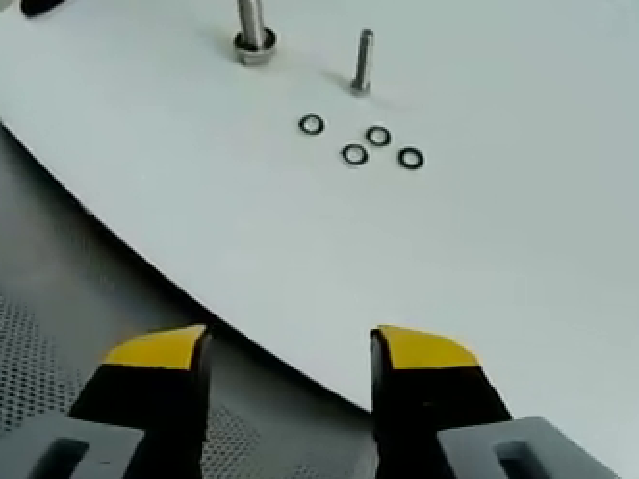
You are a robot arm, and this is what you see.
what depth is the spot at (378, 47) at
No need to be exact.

roughly 13 inches

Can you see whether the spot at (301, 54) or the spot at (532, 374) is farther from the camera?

the spot at (301, 54)

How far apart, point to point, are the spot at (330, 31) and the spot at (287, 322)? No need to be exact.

roughly 10 inches

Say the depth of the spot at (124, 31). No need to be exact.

roughly 13 inches

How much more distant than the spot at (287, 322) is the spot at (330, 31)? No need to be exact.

roughly 3 inches

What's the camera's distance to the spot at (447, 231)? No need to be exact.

roughly 10 inches

